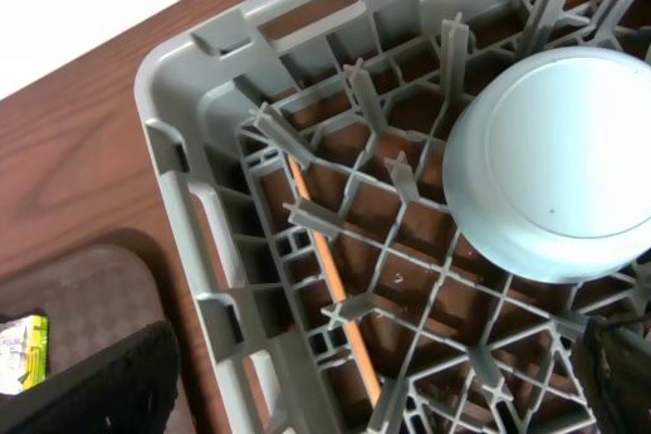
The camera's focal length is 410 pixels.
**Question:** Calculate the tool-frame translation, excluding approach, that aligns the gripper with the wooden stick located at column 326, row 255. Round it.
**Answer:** The alignment correction needed for the wooden stick located at column 326, row 255 in gripper coordinates is 3cm left and 7cm down.

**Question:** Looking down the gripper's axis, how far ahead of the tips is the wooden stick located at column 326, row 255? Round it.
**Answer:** That'd be 15cm.

